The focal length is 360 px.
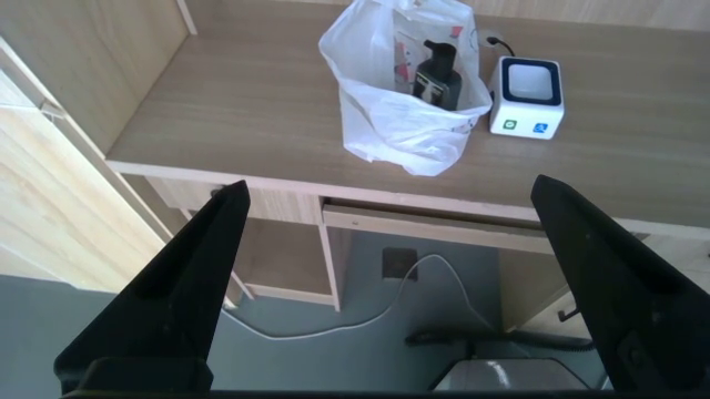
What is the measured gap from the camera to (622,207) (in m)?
0.486

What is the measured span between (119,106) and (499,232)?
23.85 inches

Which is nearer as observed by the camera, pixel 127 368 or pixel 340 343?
pixel 127 368

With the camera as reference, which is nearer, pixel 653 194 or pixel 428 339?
pixel 653 194

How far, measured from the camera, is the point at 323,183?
20.01 inches

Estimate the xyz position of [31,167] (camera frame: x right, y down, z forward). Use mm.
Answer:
(-477, -59, 552)

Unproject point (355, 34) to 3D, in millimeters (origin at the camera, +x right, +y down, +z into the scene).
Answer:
(4, -278, 598)

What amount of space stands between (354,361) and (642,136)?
828 millimetres

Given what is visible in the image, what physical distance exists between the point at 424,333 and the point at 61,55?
3.244 feet

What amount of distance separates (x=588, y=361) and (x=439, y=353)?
43.2 cm

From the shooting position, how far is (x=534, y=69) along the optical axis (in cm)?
54.6

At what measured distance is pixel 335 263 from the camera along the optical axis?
0.848m

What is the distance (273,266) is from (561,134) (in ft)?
2.596

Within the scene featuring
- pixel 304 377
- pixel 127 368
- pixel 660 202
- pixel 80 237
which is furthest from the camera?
pixel 304 377

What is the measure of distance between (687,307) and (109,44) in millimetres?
655

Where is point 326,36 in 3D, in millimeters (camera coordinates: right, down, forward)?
(-41, -268, 579)

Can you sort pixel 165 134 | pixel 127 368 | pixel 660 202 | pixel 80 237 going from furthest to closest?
pixel 80 237, pixel 165 134, pixel 660 202, pixel 127 368

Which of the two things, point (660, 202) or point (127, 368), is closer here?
point (127, 368)

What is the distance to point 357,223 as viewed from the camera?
61.6 centimetres

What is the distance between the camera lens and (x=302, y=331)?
1.069m

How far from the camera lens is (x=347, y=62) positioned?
1.917 ft

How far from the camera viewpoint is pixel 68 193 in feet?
1.984

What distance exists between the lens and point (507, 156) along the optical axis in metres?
0.536
